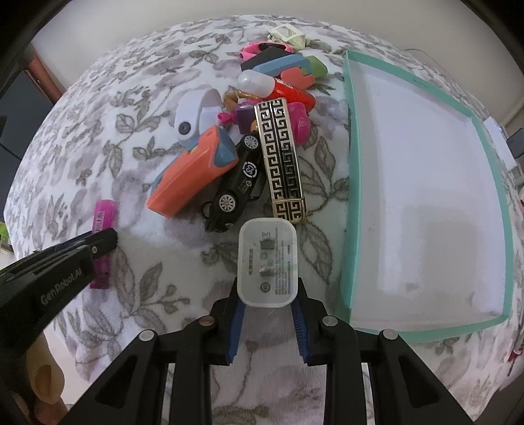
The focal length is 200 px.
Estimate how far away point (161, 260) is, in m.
0.134
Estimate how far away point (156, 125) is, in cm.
16.9
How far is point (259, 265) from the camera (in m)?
0.091
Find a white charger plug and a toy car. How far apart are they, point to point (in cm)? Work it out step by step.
White charger plug: at (268, 262), depth ≈ 9.1 cm
Toy car: at (237, 189), depth ≈ 11.4 cm
Gap across the image ≈ 4.2 cm
Depth gap = 11.4 − 9.1 = 2.3 cm
Total distance = √(gap across the image² + depth gap²) = √(4.2² + 2.3²) = 4.8 cm
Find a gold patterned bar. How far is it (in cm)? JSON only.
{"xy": [283, 153], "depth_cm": 11.2}
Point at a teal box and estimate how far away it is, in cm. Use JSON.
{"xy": [426, 182], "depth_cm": 13.8}
